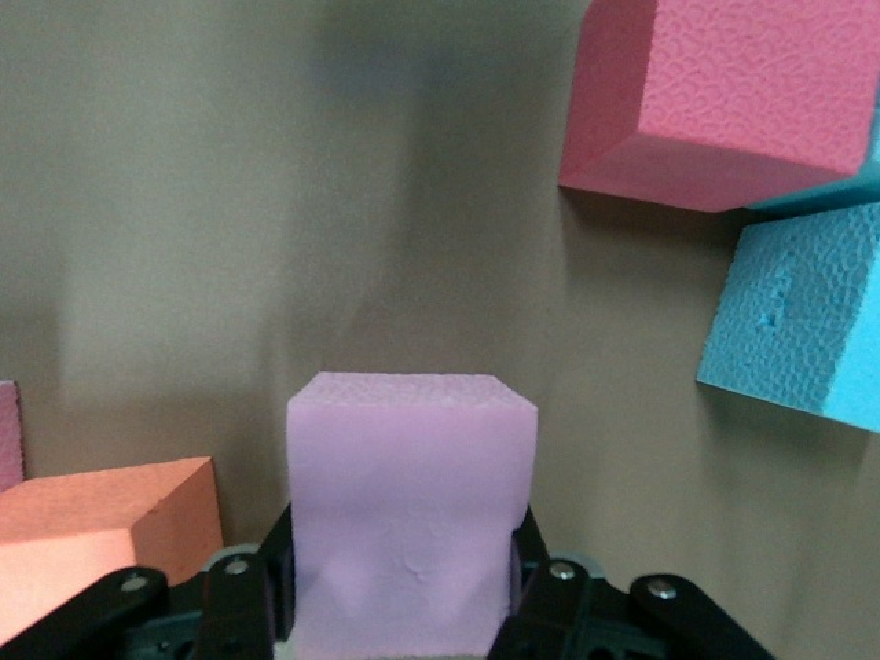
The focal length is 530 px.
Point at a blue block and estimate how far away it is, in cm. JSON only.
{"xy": [792, 343], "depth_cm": 15.9}
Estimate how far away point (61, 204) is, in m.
0.170
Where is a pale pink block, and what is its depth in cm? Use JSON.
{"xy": [410, 466], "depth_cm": 12.7}
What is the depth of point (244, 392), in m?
0.180
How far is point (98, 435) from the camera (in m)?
0.176
